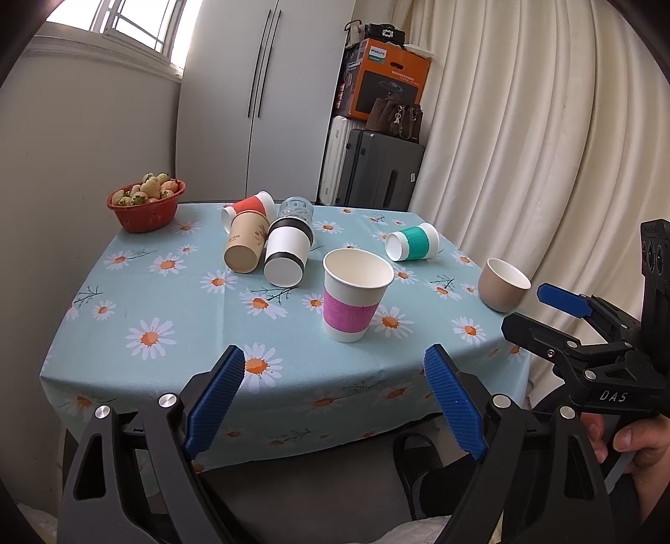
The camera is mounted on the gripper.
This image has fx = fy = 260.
Relative to where the green-banded cup near (412,242) is, is the pink-banded paper cup near (353,295) closer to the lens or farther from it?
Closer
Is the white cabinet near (259,101) to the left or right of the orange box near (387,80) in the image?
Left
Looking at the black-banded white cup near (287,255), would the white cabinet near (259,101) have to come closer to the camera or go farther from it to end up there?
Closer
With respect to the orange box near (387,80), where is the pink-banded paper cup near (353,295) in depth from the camera: closer or farther?
Closer
Taking the kraft cup near (246,244) as the fixed target, in which direction, right or left, must the beige cup near (502,285) travel within the frame?
Left
Would a person carrying the kraft cup near (246,244) over to the green-banded cup near (412,242) have to move it toward the right or the left side of the photo?
Right
To get to the kraft cup near (246,244), must the pink-banded paper cup near (353,295) move right or left in the picture?
Left
When the white cabinet near (259,101) is moved to the pink-banded paper cup near (353,295), is the motion up or down in the image?
Down
